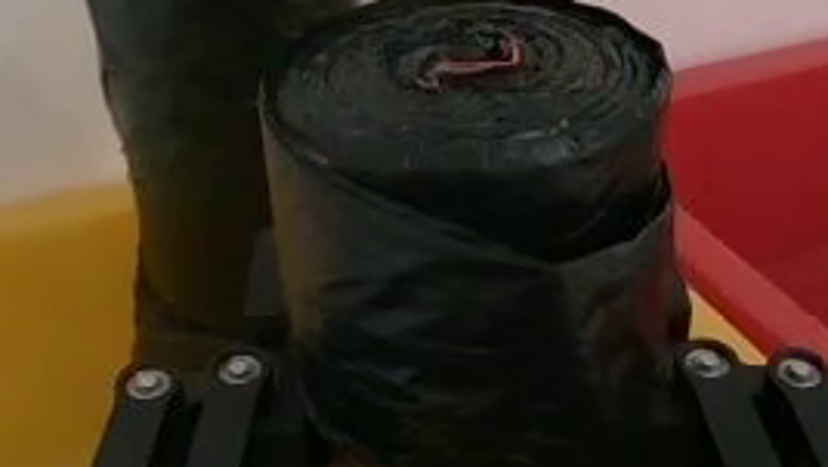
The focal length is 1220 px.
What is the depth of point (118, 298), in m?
0.31
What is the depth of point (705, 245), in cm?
28.8
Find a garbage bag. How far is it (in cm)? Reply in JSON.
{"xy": [483, 304], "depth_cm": 13.1}
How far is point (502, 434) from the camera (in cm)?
13.9
